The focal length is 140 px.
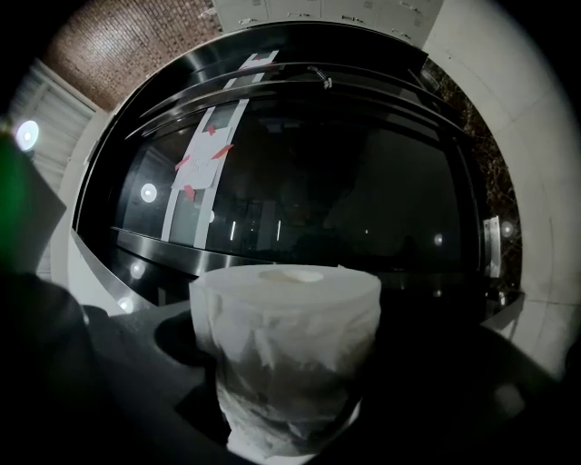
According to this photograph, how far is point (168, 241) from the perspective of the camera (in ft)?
1.408

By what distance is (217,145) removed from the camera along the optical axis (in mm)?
466

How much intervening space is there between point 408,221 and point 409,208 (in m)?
0.043

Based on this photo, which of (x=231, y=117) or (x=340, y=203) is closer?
(x=340, y=203)

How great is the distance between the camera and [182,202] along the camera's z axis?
0.447m

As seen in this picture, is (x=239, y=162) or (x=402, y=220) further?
(x=239, y=162)

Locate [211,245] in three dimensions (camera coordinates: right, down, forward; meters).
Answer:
(-0.261, 0.044, 0.406)

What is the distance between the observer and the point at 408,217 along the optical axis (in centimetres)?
34.2

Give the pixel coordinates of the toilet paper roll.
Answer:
[285, 341]

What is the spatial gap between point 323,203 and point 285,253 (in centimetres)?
17.7

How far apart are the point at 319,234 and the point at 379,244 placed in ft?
0.567

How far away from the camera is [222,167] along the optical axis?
0.445 m

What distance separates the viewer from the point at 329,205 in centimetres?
37.6

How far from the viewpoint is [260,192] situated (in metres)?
0.410

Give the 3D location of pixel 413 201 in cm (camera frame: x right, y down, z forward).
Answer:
(39.0, -9.9, 34.7)

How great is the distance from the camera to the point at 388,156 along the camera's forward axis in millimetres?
376

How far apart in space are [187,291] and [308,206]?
47.8 cm
